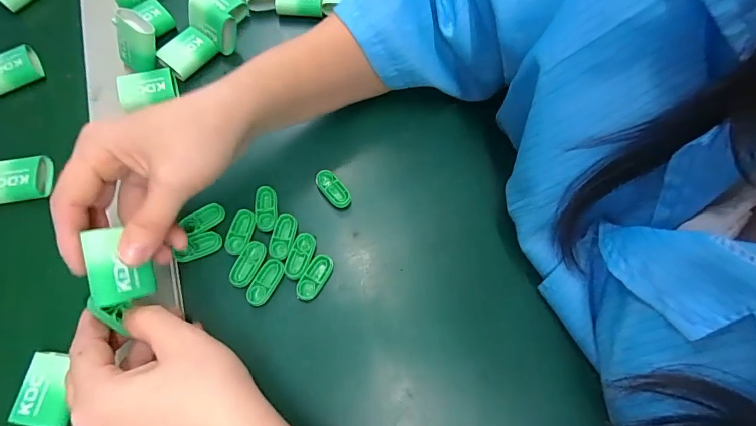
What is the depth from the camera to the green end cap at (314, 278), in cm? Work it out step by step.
Edges: (329, 256), (300, 300)
True size across the line of sight ≈ 3.8 cm
Size in pixels = √((329 − 300)² + (300 − 256)²) = 53 px
Focal length ≈ 390 px
Depth = focal length × true size / size in pixels = 390 × 3.8 / 53 = 28.0 cm
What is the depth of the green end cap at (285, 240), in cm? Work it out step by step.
Edges: (290, 214), (275, 259)
True size across the line of sight ≈ 3.5 cm
Size in pixels = √((290 − 275)² + (259 − 214)²) = 47 px
Depth = focal length × true size / size in pixels = 390 × 3.5 / 47 = 29.0 cm
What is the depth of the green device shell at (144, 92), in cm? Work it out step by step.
Edges: (117, 95), (177, 83)
True size across the line of sight ≈ 4.9 cm
Size in pixels = √((177 − 117)² + (95 − 83)²) = 61 px
Depth = focal length × true size / size in pixels = 390 × 4.9 / 61 = 31.3 cm
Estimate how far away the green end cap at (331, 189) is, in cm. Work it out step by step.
Edges: (319, 171), (348, 207)
True size across the line of sight ≈ 3.6 cm
Size in pixels = √((348 − 319)² + (207 − 171)²) = 46 px
Depth = focal length × true size / size in pixels = 390 × 3.6 / 46 = 30.5 cm
